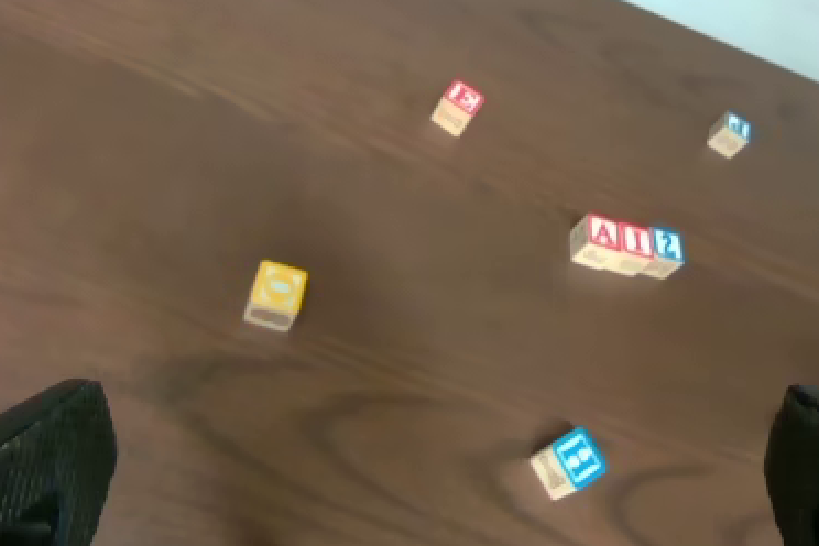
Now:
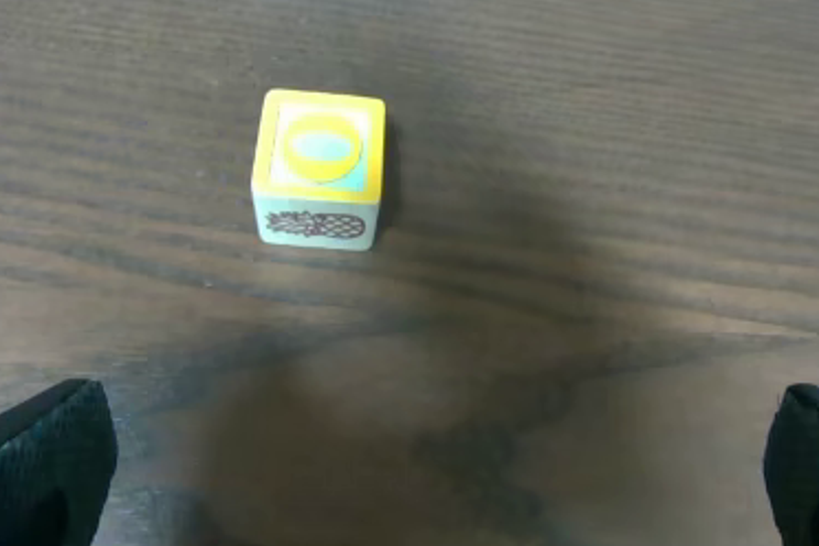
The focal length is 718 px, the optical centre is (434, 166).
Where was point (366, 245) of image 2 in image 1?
[286, 329]
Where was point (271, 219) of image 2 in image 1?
[252, 311]
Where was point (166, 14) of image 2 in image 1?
[218, 211]
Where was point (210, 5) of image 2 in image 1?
[237, 210]
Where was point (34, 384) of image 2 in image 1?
[147, 361]
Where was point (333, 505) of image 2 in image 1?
[256, 428]
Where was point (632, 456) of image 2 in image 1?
[377, 435]
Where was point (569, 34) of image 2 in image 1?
[396, 252]
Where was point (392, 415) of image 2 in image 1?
[285, 400]
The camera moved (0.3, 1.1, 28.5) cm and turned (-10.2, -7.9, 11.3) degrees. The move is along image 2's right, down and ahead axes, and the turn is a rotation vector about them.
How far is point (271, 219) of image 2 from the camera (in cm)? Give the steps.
Match in image 1: (252, 311)
Lens distortion: small
With the camera's turn undone = (252, 311) rotated by (10.2, 7.9, -11.3) degrees = (375, 202)
Parallax in x = 375 - 271 = 104 px
Pixels from centre = 375 - 434 = -59 px
Depth = (focal length * move right - pixels from centre * move ahead) / parallax = (718 * 0.3 - (-59) * 28.5) / 104 = (215.4 - (-1681.5)) / 104 = 1896.9 / 104 = 18.2 cm
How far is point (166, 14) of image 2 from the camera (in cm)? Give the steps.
Match in image 1: (218, 211)
Lens distortion: small
With the camera's turn undone = (218, 211) rotated by (10.2, 7.9, -11.3) degrees = (322, 115)
Parallax in x = 322 - 166 = 156 px
Pixels from centre = 322 - 434 = -112 px
Depth = (focal length * move right - pixels from centre * move ahead) / parallax = (718 * 0.3 - (-112) * 28.5) / 156 = (215.4 - (-3192)) / 156 = 3407.4 / 156 = 21.8 cm
